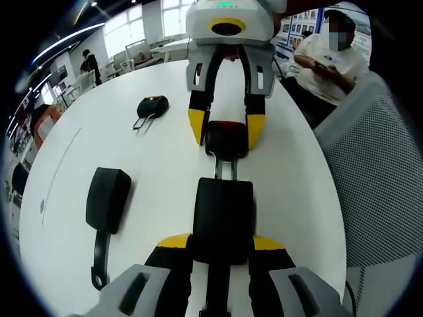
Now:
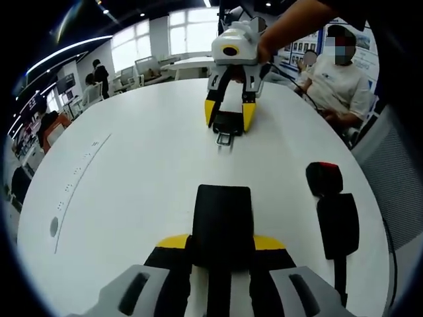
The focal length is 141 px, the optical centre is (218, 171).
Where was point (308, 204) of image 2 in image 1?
[193, 183]
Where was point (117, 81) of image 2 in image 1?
[110, 66]
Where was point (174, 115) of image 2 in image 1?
[124, 103]
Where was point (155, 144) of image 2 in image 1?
[102, 132]
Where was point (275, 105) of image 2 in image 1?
[226, 81]
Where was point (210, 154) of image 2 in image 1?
[129, 136]
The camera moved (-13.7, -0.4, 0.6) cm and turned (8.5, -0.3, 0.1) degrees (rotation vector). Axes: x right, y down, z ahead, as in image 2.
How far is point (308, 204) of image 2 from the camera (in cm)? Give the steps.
In image 1: (193, 183)
Lens distortion: too large to triangulate
Depth ≈ 14.6 cm
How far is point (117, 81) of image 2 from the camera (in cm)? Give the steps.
In image 1: (110, 66)
Lens distortion: too large to triangulate
Depth ≈ 245.6 cm
